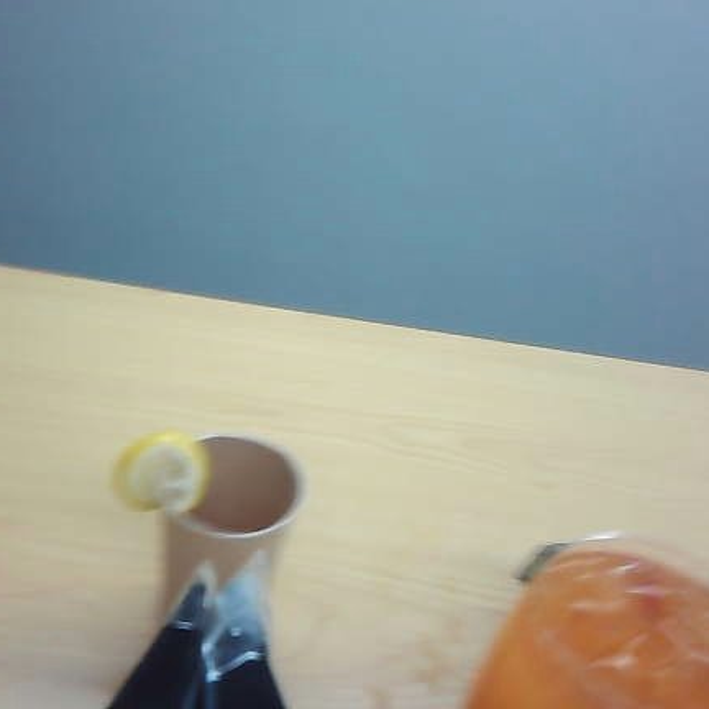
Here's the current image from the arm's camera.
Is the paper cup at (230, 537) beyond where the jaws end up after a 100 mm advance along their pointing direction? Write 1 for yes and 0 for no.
1
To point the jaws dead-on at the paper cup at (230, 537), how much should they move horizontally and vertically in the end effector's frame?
left 17 mm, down 174 mm
